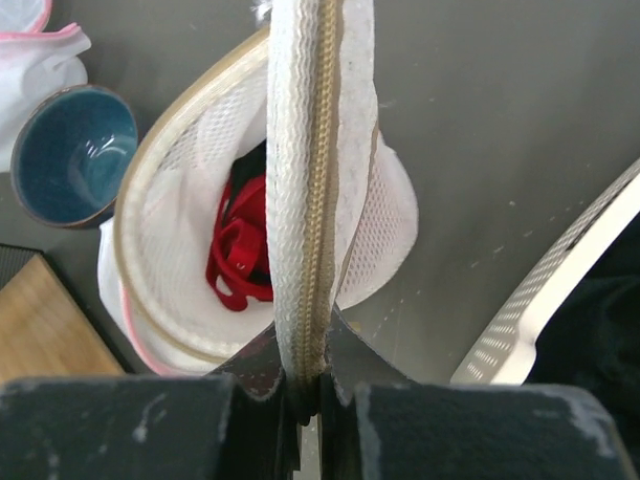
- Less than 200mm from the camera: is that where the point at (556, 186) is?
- No
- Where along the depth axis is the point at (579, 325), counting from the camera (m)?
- About 0.260m from the camera.
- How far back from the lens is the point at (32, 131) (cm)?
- 40.0cm, roughly.
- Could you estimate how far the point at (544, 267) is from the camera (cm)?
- 27.1cm, roughly.
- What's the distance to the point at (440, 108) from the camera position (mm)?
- 377mm from the camera.
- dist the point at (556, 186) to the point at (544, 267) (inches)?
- The distance is about 4.2in.
